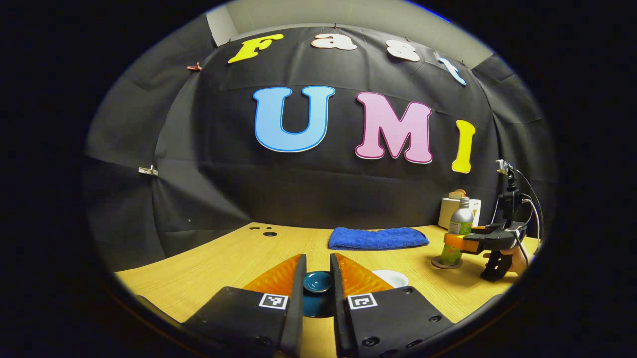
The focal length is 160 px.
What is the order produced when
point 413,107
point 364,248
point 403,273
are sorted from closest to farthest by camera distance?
point 403,273, point 364,248, point 413,107

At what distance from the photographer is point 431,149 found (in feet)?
1.86

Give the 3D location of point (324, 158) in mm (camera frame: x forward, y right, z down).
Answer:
(596, 27, -112)

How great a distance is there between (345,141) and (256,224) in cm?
55.9

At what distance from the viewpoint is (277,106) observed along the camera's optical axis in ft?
1.84

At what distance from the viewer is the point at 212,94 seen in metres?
0.54

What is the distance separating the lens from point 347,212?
641 mm

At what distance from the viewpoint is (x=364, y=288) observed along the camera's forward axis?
78 millimetres

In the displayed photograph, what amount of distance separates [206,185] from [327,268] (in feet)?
2.05

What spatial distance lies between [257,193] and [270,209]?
0.10 m

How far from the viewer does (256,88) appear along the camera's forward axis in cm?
55.6

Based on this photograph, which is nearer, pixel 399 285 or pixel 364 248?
pixel 399 285

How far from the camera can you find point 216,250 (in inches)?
12.93

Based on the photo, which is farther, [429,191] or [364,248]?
[429,191]

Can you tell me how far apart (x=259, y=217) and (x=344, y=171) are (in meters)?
0.44

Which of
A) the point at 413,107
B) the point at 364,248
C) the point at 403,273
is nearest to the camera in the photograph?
the point at 403,273

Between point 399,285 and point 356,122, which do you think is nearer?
point 399,285

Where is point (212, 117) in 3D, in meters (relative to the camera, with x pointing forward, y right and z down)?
(0.564, -0.487, -0.352)

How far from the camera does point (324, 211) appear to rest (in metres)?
0.65

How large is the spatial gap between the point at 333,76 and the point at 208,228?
3.180 feet

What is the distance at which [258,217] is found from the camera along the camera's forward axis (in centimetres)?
67.5

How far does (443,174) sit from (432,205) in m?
0.17

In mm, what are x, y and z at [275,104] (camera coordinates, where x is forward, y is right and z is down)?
(560, -170, -369)
